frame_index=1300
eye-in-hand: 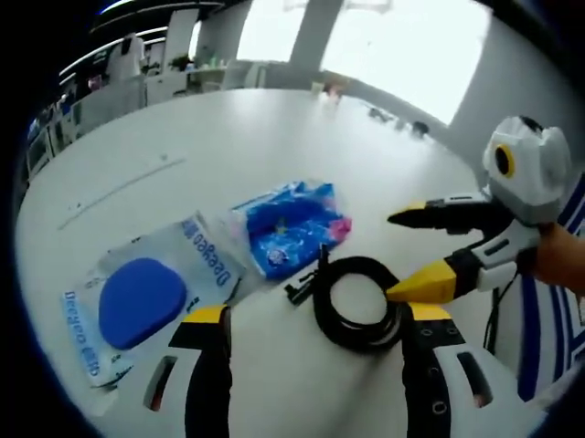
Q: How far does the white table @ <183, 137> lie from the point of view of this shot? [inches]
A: 12.7 inches
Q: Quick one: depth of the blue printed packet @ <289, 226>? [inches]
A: 8.3 inches
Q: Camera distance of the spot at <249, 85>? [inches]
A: 82.2 inches
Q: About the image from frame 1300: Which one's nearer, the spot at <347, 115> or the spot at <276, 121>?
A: The spot at <276, 121>
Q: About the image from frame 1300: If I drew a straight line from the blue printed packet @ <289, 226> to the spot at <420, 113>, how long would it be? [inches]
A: 82.1 inches
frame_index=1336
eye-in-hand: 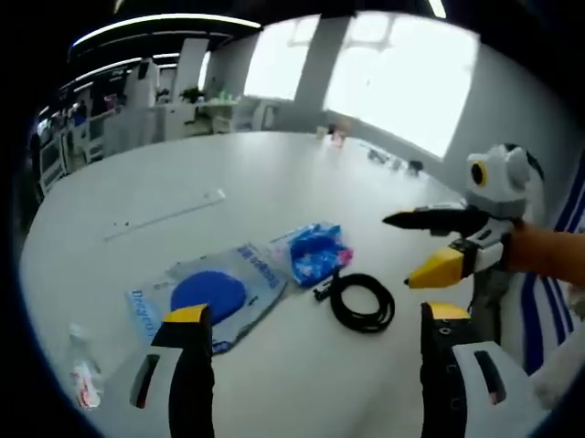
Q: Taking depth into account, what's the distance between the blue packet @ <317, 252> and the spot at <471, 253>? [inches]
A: 9.7 inches
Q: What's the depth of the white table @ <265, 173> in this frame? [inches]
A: 21.8 inches
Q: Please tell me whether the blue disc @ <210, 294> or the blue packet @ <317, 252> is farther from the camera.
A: The blue packet
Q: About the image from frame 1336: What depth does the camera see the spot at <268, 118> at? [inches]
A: 99.0 inches
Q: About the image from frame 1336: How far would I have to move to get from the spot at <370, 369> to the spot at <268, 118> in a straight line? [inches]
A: 118.2 inches
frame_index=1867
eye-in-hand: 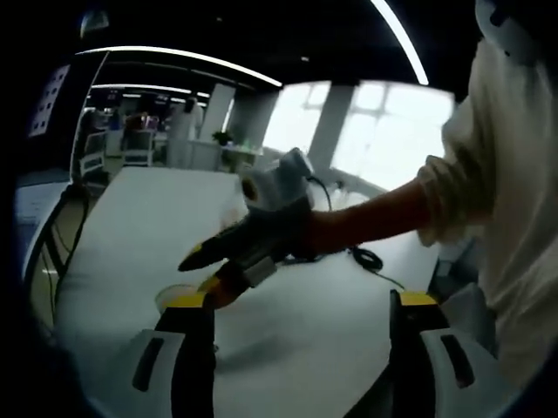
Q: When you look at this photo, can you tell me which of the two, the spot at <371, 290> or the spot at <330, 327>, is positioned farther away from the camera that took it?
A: The spot at <371, 290>
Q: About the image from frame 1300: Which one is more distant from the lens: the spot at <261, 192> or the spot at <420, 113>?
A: The spot at <420, 113>
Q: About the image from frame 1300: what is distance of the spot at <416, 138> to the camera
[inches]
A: 35.1 inches
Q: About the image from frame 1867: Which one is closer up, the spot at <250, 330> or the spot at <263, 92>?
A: The spot at <250, 330>
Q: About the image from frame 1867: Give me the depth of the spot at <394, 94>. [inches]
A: 85.0 inches
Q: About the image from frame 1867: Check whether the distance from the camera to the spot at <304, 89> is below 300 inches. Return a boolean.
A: True
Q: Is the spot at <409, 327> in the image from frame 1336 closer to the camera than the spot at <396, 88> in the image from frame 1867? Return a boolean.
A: True
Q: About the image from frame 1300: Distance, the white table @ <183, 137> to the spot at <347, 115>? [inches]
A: 25.0 inches
